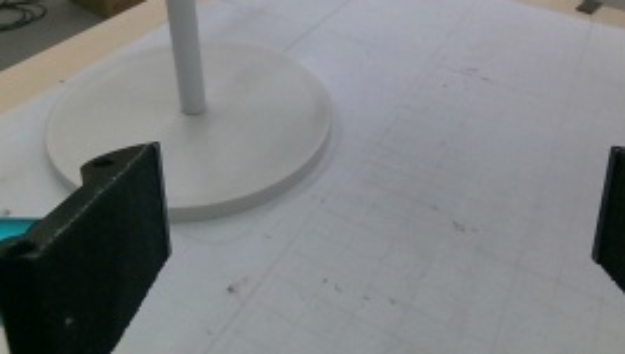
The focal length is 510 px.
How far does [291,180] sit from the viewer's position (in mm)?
346

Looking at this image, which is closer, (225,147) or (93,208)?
(93,208)

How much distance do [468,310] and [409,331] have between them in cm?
3.7

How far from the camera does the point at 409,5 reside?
0.57 meters

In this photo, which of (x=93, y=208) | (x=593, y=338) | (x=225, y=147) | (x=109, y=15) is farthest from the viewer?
(x=109, y=15)

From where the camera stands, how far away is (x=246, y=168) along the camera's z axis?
1.132 feet

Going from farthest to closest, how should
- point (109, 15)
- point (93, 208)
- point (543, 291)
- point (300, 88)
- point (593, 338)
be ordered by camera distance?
point (109, 15) > point (300, 88) > point (543, 291) > point (593, 338) > point (93, 208)

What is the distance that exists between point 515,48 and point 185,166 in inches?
13.96

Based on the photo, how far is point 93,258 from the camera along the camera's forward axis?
0.244 feet

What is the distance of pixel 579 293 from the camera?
294mm

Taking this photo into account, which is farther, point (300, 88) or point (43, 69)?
point (43, 69)

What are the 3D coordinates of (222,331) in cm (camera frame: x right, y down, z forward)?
(-4.6, 7.9, 27.1)

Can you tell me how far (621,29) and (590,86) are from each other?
0.15 m

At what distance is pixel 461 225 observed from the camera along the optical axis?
12.93 inches

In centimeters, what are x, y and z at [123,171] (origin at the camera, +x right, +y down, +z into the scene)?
(-3.0, -0.1, 8.4)

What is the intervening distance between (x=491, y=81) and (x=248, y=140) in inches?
9.31

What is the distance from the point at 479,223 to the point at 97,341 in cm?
29.1

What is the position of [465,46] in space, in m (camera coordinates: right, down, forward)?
(0.155, -0.132, 0.504)

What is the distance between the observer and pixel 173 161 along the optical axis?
0.35 metres

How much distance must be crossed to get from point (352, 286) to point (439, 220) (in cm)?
7.9

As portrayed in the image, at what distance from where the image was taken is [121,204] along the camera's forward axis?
8.2cm

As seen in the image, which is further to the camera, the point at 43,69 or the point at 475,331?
the point at 43,69

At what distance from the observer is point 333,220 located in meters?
0.33
